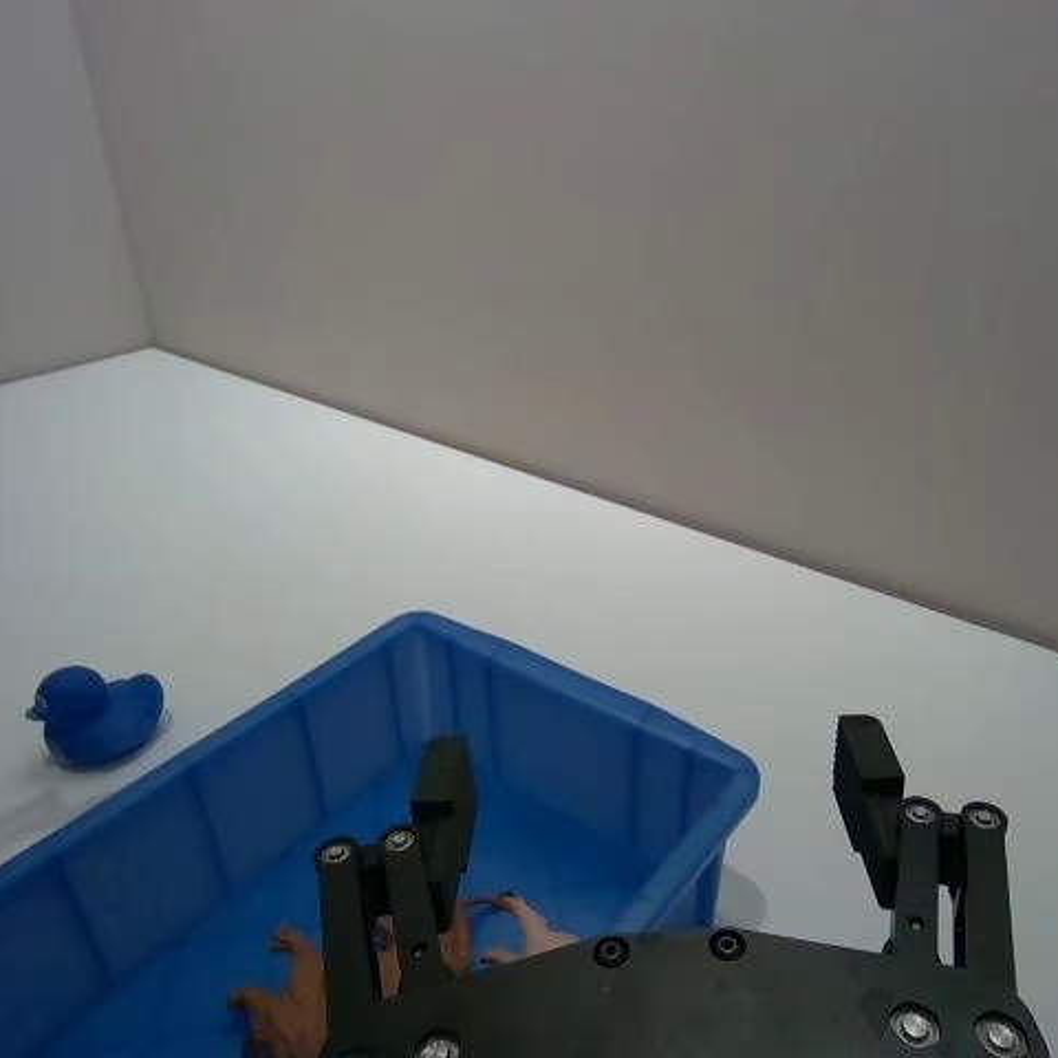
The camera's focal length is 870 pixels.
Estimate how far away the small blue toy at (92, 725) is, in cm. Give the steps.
True size ≈ 4.3 cm
Endpoints: (87, 768), (99, 674)
Size in the image = √((99 − 87)² + (768 − 674)²) = 95 px
Distance from the camera = focal length × true size ÷ size in the image = 870 × 4.3 ÷ 95 = 39.4 cm
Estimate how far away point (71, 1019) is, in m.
0.287
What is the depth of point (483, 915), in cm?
33.1
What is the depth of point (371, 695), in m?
0.372
